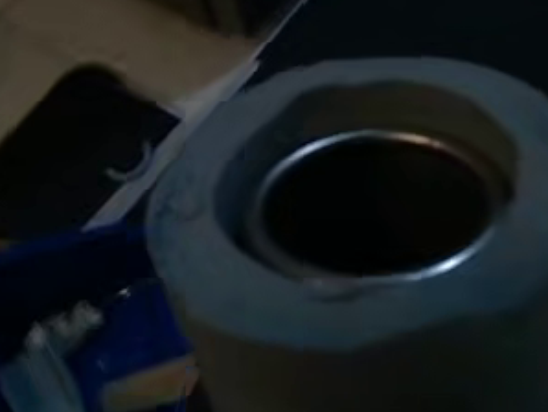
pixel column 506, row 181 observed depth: 7.1 cm
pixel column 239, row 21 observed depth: 91.4 cm
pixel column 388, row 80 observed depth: 6.9 cm
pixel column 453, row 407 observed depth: 7.1 cm
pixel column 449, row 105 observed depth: 6.7 cm
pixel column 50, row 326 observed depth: 53.8 cm
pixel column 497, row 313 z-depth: 6.5 cm
